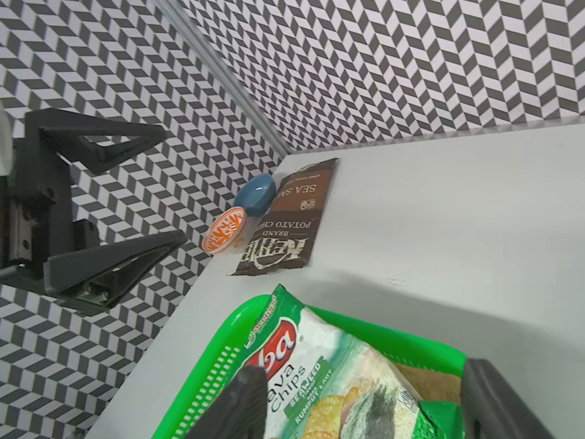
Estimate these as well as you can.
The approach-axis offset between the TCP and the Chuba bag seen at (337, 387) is 0.127 meters.
